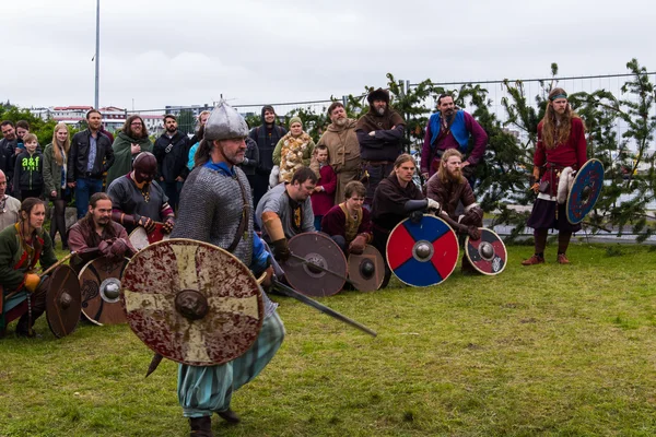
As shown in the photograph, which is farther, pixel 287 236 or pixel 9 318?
pixel 287 236

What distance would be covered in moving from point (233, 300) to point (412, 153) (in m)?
7.82

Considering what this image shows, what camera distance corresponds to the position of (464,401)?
4.93 metres

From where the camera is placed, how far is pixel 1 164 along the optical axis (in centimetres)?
1211

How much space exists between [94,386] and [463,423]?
7.21 feet

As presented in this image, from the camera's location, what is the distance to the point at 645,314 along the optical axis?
23.3 feet

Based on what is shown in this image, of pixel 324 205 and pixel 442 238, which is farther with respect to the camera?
pixel 324 205

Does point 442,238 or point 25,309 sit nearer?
point 25,309

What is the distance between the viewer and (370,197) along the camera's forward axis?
408 inches

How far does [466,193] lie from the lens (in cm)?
939

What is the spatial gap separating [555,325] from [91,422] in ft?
11.5

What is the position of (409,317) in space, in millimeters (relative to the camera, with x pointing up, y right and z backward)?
(-765, 629, -7340)

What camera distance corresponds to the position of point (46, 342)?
267 inches

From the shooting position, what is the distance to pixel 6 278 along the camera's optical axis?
6.73 m

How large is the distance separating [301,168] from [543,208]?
2.83m

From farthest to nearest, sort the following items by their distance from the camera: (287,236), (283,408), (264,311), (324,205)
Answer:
(324,205) → (287,236) → (283,408) → (264,311)

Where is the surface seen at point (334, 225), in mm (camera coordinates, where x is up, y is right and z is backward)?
(-66, 56, -8867)

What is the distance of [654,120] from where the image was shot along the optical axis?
35.0 feet

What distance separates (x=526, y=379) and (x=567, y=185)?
15.0 ft

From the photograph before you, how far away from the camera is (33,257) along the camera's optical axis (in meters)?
7.01

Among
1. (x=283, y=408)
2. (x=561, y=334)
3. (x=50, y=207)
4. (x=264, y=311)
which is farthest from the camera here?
(x=50, y=207)

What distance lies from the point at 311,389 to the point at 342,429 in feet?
2.49

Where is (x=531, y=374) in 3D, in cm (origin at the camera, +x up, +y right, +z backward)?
(-89, 117, -544)
